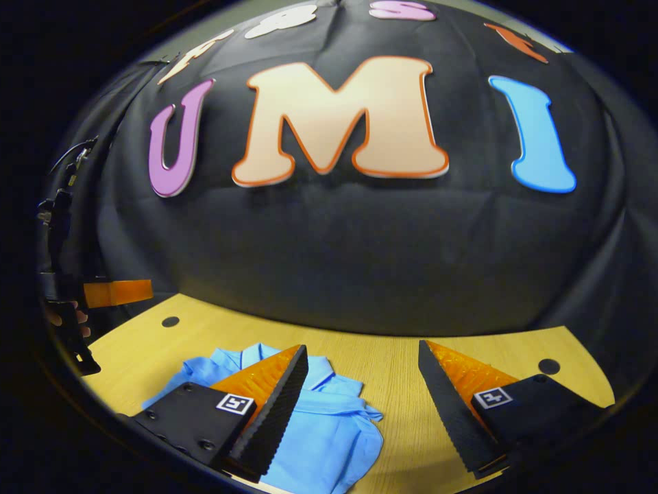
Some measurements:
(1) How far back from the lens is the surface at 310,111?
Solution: approx. 29.1cm
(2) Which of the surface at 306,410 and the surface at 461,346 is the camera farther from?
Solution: the surface at 461,346
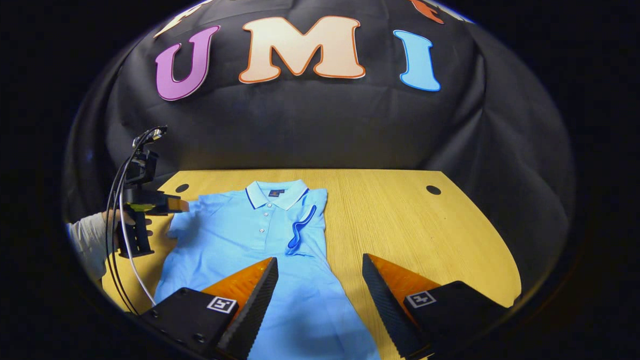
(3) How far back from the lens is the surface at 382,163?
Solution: approx. 58.0cm
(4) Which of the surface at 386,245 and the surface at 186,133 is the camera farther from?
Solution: the surface at 186,133
